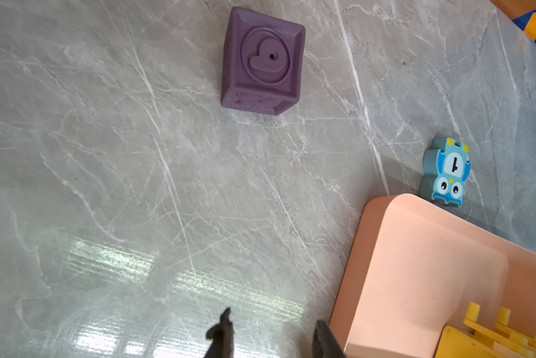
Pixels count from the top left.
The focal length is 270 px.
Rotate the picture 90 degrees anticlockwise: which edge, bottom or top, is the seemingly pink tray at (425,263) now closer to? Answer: top
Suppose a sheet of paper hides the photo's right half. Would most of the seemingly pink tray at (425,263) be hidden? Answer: yes
